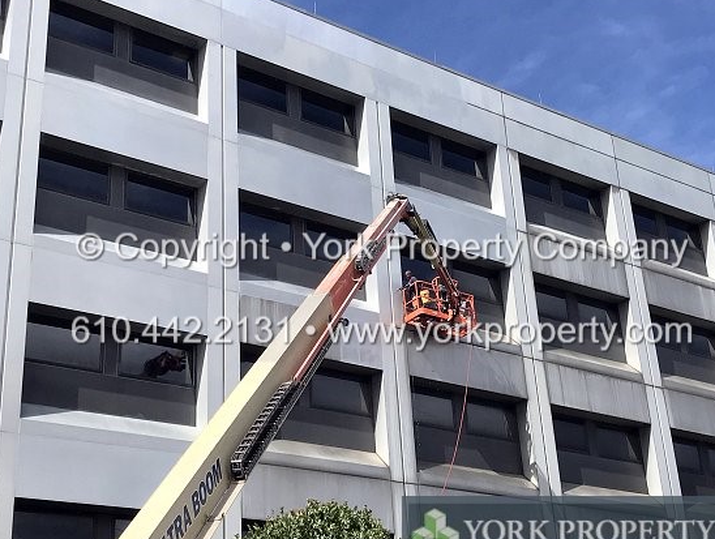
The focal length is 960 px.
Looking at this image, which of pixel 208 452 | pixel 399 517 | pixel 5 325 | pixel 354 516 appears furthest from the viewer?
pixel 399 517

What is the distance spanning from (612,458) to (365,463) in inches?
397

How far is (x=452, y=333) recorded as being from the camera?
2677 centimetres

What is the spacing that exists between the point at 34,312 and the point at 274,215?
7.45m

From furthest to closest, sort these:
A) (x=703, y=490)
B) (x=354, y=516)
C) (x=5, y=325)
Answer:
1. (x=703, y=490)
2. (x=5, y=325)
3. (x=354, y=516)

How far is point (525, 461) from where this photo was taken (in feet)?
91.3

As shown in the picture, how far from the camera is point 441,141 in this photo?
31.2 metres

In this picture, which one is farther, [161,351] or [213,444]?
[161,351]

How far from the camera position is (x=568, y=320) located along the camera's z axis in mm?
31833

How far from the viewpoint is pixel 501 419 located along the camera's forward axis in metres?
28.3

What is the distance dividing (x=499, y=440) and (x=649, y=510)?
5816 mm

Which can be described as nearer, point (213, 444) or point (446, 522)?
point (213, 444)

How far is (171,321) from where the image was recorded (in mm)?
22663

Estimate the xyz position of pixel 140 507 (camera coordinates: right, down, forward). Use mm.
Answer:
(-4616, 5047, 20421)

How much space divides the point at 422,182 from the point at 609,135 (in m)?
9.47

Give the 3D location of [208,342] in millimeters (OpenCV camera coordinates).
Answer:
(-3562, 1744, 22961)

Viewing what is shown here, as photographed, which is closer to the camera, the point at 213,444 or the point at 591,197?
the point at 213,444

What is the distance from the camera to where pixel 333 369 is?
82.9 feet

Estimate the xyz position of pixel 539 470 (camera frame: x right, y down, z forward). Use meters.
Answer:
(5.25, 5.80, 27.47)

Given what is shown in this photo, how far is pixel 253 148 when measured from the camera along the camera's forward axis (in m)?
25.9

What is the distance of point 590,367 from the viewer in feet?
99.3

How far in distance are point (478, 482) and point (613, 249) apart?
11.6 m

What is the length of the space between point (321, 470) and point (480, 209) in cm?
1098
